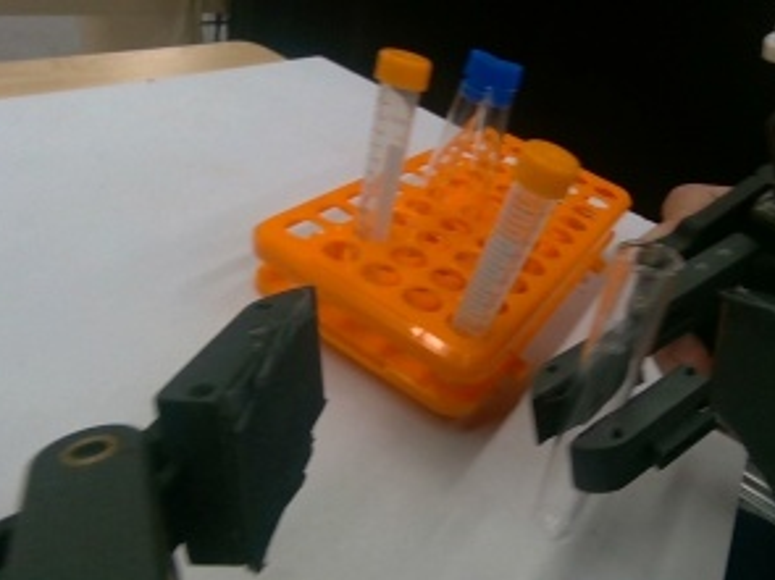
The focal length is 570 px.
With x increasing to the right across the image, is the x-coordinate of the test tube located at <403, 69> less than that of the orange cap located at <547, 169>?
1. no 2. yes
2.
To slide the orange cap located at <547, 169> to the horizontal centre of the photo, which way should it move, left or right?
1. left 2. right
1.
